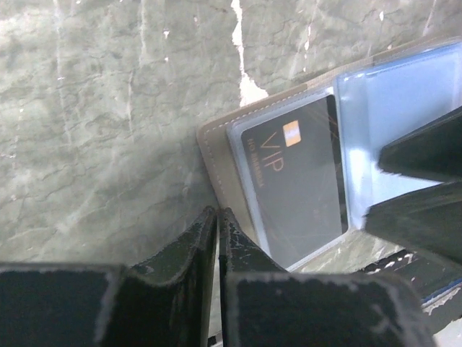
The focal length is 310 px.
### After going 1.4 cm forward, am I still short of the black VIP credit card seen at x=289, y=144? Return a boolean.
true

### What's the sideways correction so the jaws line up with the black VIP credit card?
3.5 cm to the right

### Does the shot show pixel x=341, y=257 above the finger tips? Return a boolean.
false

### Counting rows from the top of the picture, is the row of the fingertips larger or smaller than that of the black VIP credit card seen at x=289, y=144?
larger

